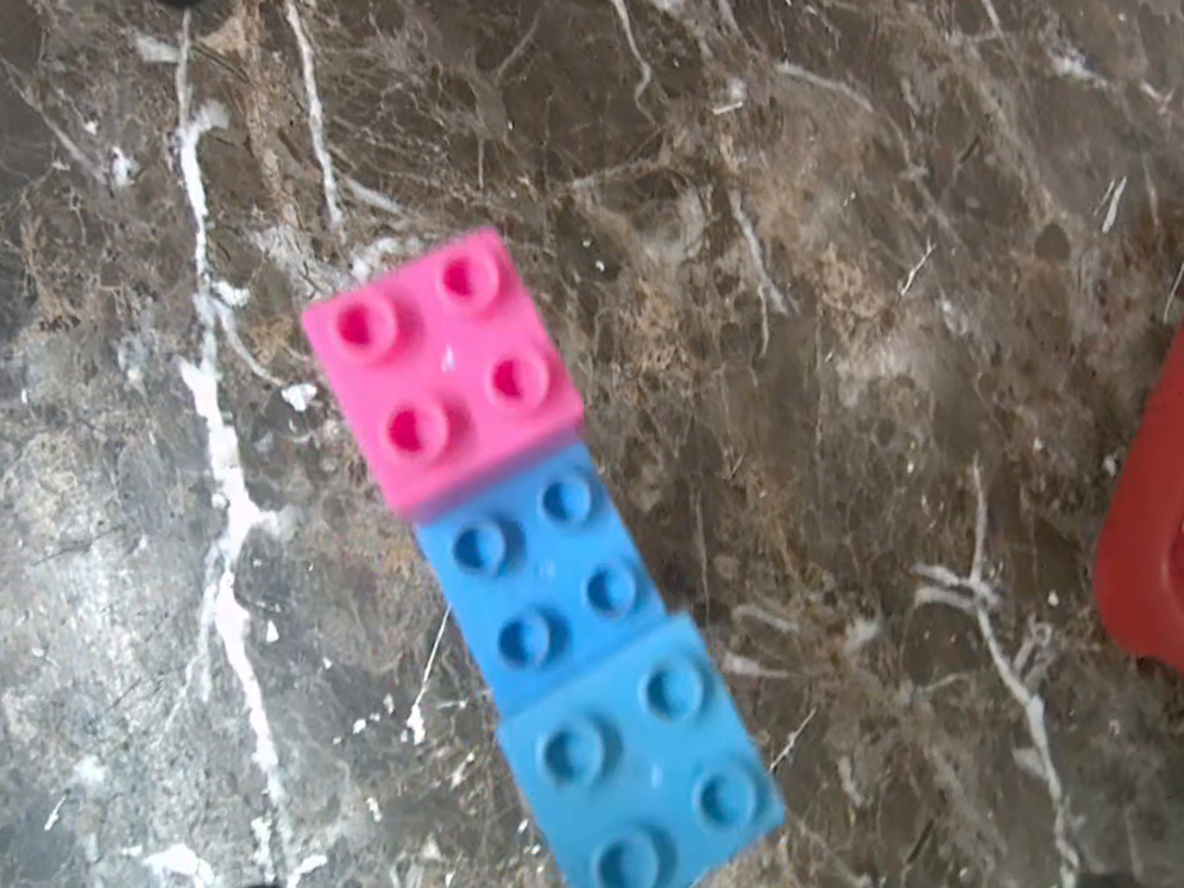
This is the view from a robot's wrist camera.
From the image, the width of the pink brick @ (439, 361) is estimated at 31 mm.
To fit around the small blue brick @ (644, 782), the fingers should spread 31 mm.
